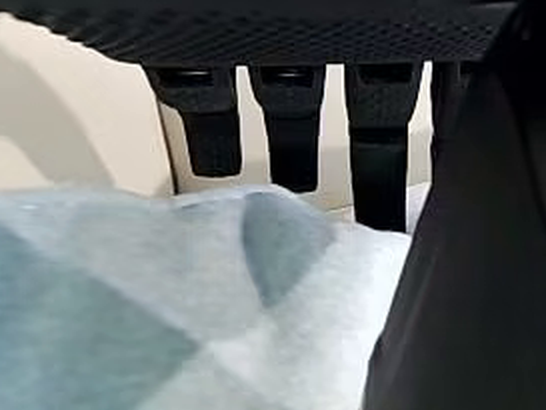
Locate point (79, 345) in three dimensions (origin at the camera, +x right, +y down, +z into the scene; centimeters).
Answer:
(-4.1, 2.9, 14.0)

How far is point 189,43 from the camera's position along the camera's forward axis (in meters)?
0.09

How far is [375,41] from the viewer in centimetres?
8.8

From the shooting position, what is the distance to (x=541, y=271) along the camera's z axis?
0.230ft

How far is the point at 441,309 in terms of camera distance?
0.09 metres

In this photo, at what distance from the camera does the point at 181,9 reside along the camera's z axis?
0.240 ft

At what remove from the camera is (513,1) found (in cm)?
7.2

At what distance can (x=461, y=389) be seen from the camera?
8.5cm

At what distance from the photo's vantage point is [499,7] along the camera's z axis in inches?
2.90

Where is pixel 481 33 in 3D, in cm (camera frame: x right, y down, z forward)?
(2.9, -2.4, 8.0)

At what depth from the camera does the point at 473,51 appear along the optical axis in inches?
3.41

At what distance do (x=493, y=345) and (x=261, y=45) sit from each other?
0.05m

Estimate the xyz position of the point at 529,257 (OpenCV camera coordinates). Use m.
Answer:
(0.031, 0.006, 0.071)
